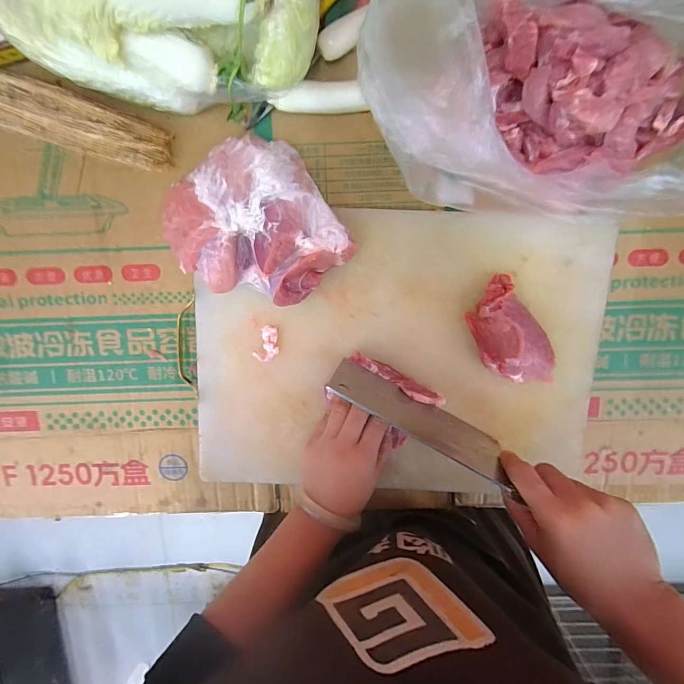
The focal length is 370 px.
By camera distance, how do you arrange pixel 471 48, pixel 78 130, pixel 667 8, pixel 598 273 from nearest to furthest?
pixel 471 48 → pixel 667 8 → pixel 78 130 → pixel 598 273

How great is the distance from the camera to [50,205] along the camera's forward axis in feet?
1.307

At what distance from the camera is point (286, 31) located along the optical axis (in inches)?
11.61

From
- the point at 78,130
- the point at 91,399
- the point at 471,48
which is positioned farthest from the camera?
the point at 91,399

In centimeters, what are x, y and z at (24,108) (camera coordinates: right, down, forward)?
(-28.2, -20.8, 33.0)

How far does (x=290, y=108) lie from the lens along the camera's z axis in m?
0.362

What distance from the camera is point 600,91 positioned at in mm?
307

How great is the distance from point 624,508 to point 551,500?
0.182ft

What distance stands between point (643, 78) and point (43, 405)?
67.6 centimetres

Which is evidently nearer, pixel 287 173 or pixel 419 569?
pixel 419 569

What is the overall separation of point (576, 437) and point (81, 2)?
0.592 metres

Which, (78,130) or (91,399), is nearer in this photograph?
(78,130)

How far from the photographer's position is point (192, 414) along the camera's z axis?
43.8cm

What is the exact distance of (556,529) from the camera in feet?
0.914

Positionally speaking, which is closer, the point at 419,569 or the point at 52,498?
the point at 419,569

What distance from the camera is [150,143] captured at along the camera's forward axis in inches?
13.90

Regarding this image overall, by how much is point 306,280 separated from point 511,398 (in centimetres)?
25.9

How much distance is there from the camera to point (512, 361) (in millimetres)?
367

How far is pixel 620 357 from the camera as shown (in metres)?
0.421

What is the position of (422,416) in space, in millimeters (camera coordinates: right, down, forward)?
(78, 73, 362)

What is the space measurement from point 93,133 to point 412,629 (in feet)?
1.531

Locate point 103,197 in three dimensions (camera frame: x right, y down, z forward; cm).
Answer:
(-25.3, -15.3, 39.6)

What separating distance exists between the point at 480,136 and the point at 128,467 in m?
0.493
